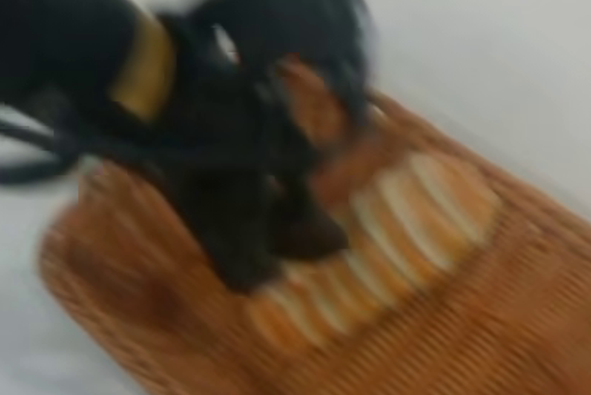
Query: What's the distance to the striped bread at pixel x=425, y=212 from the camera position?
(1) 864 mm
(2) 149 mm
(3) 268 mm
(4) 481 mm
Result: (4)
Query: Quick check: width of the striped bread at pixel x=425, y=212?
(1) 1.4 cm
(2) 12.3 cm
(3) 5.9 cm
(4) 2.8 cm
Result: (3)
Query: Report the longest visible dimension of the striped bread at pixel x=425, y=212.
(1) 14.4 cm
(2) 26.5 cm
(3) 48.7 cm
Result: (1)
